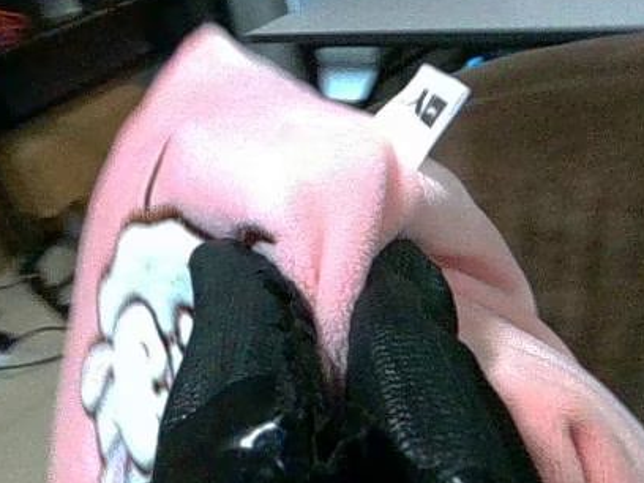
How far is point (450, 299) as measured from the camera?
8.6 centimetres

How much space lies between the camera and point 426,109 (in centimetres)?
11.4

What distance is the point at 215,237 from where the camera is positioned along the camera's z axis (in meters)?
0.102

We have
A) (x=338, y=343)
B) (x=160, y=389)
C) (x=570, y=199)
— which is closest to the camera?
(x=338, y=343)

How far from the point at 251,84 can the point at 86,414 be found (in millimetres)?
86

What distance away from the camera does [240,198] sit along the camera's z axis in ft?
0.311

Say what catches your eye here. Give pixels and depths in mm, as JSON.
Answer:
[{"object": "tag", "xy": [423, 111], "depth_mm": 113}]

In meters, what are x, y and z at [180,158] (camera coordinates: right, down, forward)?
(-0.027, -0.016, 0.119)

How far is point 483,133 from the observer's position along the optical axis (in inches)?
24.07

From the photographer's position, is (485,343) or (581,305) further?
(581,305)

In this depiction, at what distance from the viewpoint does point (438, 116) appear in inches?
4.53

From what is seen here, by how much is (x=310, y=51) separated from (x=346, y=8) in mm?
88

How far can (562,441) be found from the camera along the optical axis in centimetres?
9.0

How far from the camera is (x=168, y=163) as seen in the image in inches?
4.89

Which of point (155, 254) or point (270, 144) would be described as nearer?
point (270, 144)

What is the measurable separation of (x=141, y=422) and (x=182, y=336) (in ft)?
0.089

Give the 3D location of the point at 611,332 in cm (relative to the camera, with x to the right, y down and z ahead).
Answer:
(24.1, 7.5, 56.6)

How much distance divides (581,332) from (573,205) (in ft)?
0.359
